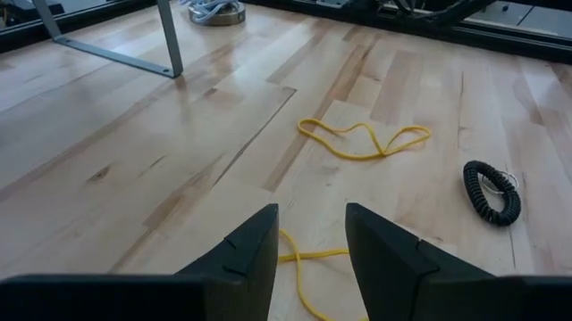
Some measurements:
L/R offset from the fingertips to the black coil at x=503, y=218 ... 14.3 cm right
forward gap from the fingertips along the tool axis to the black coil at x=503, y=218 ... 8.3 cm
